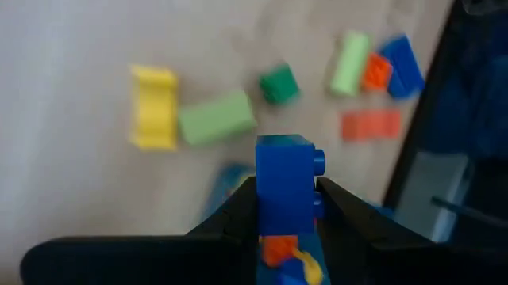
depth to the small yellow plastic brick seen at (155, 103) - 20.3 centimeters.
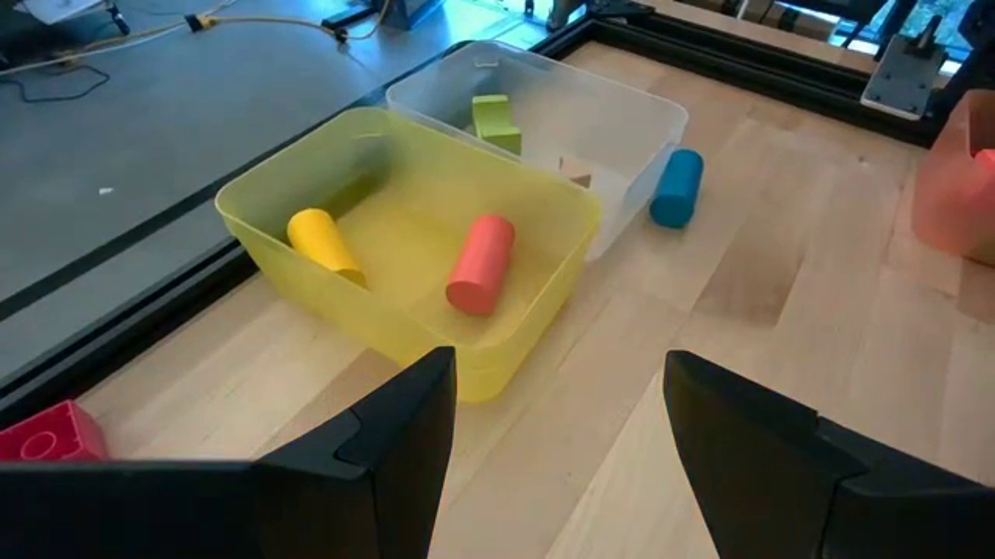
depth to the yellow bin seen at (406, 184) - 35.9 centimeters.
